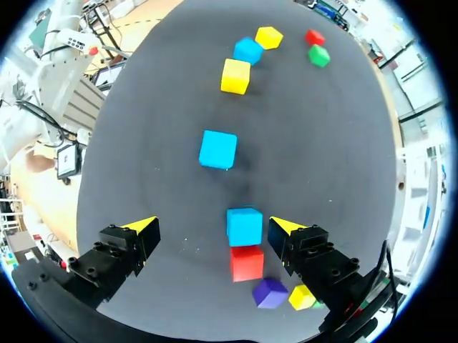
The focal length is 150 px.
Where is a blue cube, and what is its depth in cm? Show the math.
Position in the image: (218, 144)
Opposite edges: (215, 167), (220, 132)
Apparent size = sqrt((220 - 215)**2 + (167 - 132)**2) = 35 px
Actual size ~ 3.1 cm
Distance = focal length * actual size / apparent size = 150 * 3.1 / 35 = 13.3 cm
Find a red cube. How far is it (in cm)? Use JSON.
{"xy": [247, 259], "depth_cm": 12.0}
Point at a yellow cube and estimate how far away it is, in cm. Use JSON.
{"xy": [236, 71], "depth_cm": 14.2}
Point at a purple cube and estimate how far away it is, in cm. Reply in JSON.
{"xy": [268, 291], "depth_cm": 12.2}
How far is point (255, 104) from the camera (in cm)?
16.9
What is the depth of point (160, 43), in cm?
17.6
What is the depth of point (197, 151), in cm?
16.0
